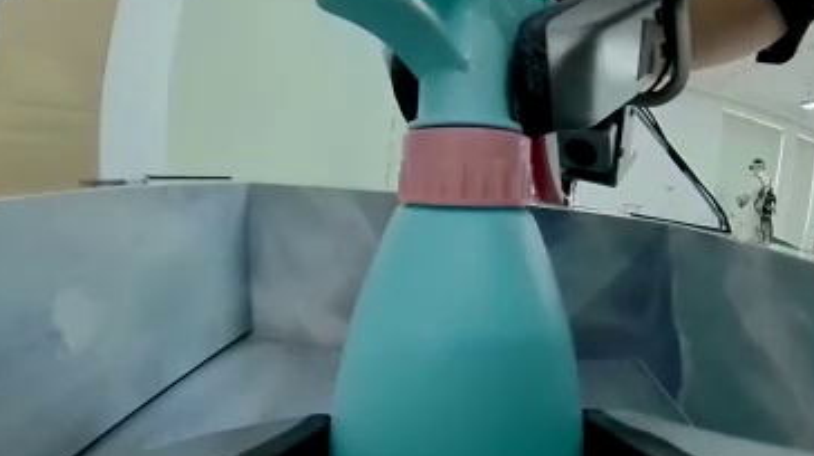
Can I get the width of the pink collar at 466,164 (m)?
0.021 meters.
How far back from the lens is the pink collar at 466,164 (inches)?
3.3 inches.
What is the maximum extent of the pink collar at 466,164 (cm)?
3.5 centimeters.
